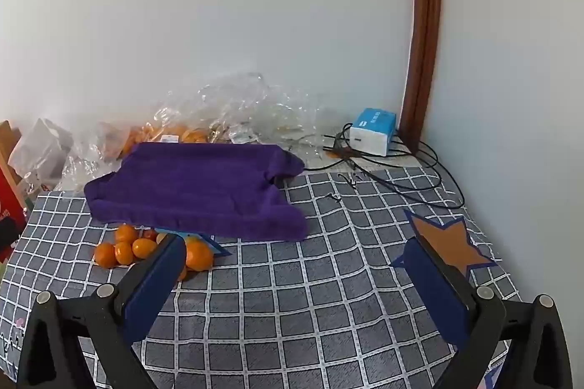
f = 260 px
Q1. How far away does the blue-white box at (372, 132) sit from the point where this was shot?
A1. Roughly 53.6cm

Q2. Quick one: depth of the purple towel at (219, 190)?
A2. Roughly 44.4cm

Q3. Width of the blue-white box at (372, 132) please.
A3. Roughly 9.1cm

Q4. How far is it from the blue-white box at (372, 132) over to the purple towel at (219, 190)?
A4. Roughly 33.6cm

